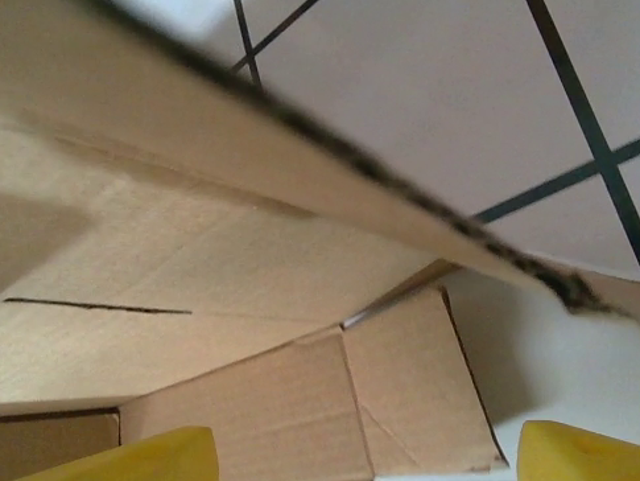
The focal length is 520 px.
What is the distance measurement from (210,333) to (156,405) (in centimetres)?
9.7

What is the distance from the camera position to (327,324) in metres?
0.167

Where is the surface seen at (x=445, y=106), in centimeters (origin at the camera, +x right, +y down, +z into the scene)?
(3.6, -3.9, 15.0)

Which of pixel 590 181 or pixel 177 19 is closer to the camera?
pixel 590 181

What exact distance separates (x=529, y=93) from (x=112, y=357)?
14.0cm

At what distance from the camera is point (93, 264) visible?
94 millimetres

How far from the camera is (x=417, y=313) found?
0.146 meters

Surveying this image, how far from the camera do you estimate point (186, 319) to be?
13.5cm

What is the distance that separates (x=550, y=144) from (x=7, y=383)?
173 mm

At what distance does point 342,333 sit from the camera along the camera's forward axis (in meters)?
0.166

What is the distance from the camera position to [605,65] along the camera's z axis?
0.122 m

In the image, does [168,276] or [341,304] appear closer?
[168,276]

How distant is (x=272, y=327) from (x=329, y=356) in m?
0.023

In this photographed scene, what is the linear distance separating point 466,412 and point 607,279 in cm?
5.0

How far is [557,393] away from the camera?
0.122m

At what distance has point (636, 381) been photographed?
4.36 inches

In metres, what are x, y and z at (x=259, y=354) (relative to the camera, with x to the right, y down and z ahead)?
(-0.022, 0.042, 0.191)

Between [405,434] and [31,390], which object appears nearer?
[405,434]

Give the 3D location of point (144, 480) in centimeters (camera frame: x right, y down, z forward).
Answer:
(-2.4, 3.2, 7.0)

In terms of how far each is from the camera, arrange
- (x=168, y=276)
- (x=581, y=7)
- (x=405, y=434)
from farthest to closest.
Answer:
(x=405, y=434), (x=581, y=7), (x=168, y=276)

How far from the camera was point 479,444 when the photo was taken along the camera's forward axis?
13.2cm

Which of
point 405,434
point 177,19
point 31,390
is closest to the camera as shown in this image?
point 405,434

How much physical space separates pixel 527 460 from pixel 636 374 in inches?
1.78
